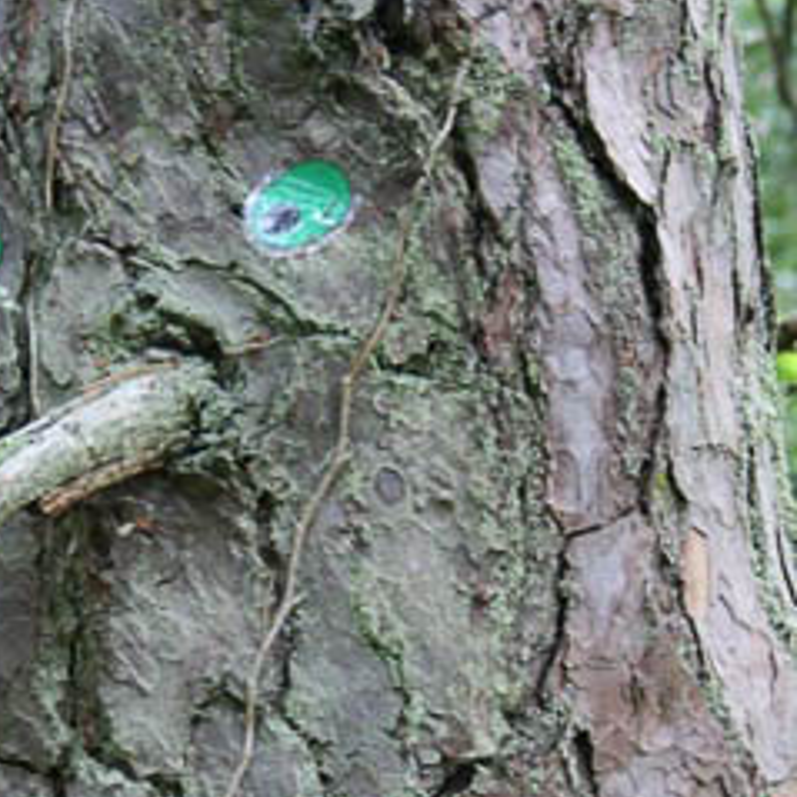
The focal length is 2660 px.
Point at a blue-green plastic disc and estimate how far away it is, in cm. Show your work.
Location: (298, 208)
Opposite edges: (248, 235), (348, 181)
Size in the image = sqrt((348 - 248)^2 + (235 - 181)^2) = 114 px
Real size ≈ 5.4 cm
Depth = focal length * real size / size in the image = 2660 * 5.4 / 114 = 126.0 cm
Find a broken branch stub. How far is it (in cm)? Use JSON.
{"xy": [45, 468], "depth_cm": 120.4}
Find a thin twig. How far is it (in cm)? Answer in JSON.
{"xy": [68, 35], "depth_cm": 130.1}
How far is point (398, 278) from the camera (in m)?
1.265
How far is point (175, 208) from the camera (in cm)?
128.3
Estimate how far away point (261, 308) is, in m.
1.276
